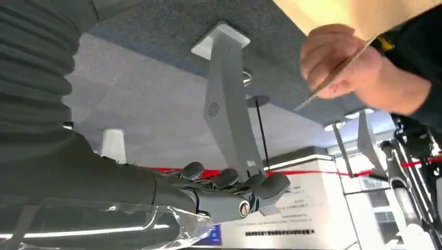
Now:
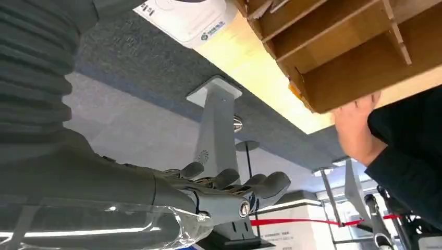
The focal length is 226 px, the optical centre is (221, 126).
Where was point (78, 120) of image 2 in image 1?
[83, 82]
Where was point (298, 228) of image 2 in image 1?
[309, 183]
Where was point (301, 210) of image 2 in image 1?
[312, 166]
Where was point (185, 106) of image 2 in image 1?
[191, 60]
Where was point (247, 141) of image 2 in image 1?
[257, 96]
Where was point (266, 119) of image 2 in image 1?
[276, 70]
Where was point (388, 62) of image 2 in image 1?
out of view
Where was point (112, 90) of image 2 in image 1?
[112, 46]
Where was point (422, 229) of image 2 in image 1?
[439, 171]
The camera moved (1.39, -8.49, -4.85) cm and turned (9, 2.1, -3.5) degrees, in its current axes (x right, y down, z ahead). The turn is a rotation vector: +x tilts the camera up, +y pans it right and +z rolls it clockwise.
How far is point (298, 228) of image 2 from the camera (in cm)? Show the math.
In image 1: (309, 183)
Lens distortion: small
With the camera's turn undone = (309, 183) rotated by (-9, -2.1, 3.5) degrees = (299, 227)
Shift in x = 299 - 298 = 1 px, too small to triangulate
Depth by eye: about 495.2 cm
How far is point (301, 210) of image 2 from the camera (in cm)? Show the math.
In image 1: (312, 166)
Lens distortion: small
With the camera's turn undone = (312, 166) rotated by (-9, -2.1, 3.5) degrees = (302, 209)
Shift in x = 302 - 301 = 1 px, too small to triangulate
Depth by eye: about 498.4 cm
